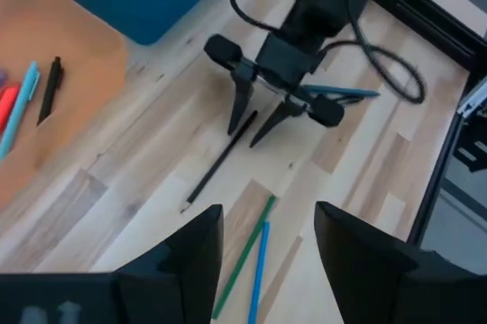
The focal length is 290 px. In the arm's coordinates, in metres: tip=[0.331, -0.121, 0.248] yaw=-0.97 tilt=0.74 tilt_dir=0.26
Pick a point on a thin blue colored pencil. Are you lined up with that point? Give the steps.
Thin blue colored pencil: at (265, 234)
Going straight down, the gripper lands at: (187, 252)
Error right in the picture ≈ 0.094 m
Error up in the picture ≈ 0.023 m
Picture right, in the arm's axes = (cos(yaw), sin(yaw)) = (cos(-0.97), sin(-0.97)) = (0.565, -0.825)
Picture up, in the arm's axes = (-sin(yaw), cos(yaw)) = (0.825, 0.565)
Move = error right * picture right + error up * picture up = 0.094 * (0.565, -0.825) + 0.023 * (0.825, 0.565) = (0.072, -0.065) m
Goal = tip + move = (0.331, -0.121) + (0.072, -0.065) = (0.403, -0.186) m
Length of the move = sqrt(0.072^2 + (-0.065)^2) = 0.097 m
Lined up (within 0.02 m)? 0.097 >= 0.02, so no
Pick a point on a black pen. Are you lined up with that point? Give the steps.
Black pen: at (56, 71)
Going straight down, the gripper lands at: (187, 252)
Error right in the picture ≈ -0.175 m
Error up in the picture ≈ 0.211 m
Picture right, in the arm's axes = (cos(yaw), sin(yaw)) = (cos(-0.97), sin(-0.97)) = (0.565, -0.825)
Picture up, in the arm's axes = (-sin(yaw), cos(yaw)) = (0.825, 0.565)
Move = error right * picture right + error up * picture up = -0.175 * (0.565, -0.825) + 0.211 * (0.825, 0.565) = (0.075, 0.264) m
Goal = tip + move = (0.331, -0.121) + (0.075, 0.264) = (0.406, 0.143) m
Length of the move = sqrt(0.075^2 + 0.264^2) = 0.274 m
Lined up (within 0.02 m)? 0.274 >= 0.02, so no
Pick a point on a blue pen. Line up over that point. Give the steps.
Blue pen: at (32, 75)
Going straight down, the gripper lands at: (187, 252)
Error right in the picture ≈ -0.198 m
Error up in the picture ≈ 0.201 m
Picture right, in the arm's axes = (cos(yaw), sin(yaw)) = (cos(-0.97), sin(-0.97)) = (0.565, -0.825)
Picture up, in the arm's axes = (-sin(yaw), cos(yaw)) = (0.825, 0.565)
Move = error right * picture right + error up * picture up = -0.198 * (0.565, -0.825) + 0.201 * (0.825, 0.565) = (0.054, 0.277) m
Goal = tip + move = (0.331, -0.121) + (0.054, 0.277) = (0.385, 0.156) m
Length of the move = sqrt(0.054^2 + 0.277^2) = 0.282 m
Lined up to begin with (within 0.02 m)? 0.282 >= 0.02, so no
